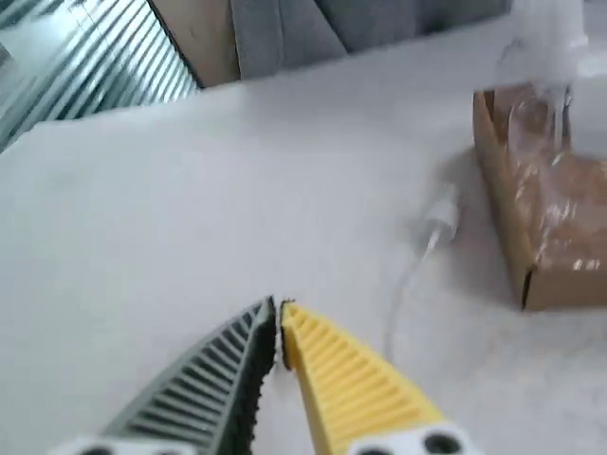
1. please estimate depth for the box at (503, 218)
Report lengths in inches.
Around 10.3 in
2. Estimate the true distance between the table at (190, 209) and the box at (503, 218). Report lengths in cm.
Around 25.8 cm
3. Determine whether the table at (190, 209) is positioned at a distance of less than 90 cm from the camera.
Yep
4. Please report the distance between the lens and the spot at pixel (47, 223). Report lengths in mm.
Around 446 mm
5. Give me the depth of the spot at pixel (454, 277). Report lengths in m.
Around 0.268 m
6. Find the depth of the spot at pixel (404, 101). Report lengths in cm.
Around 38.2 cm
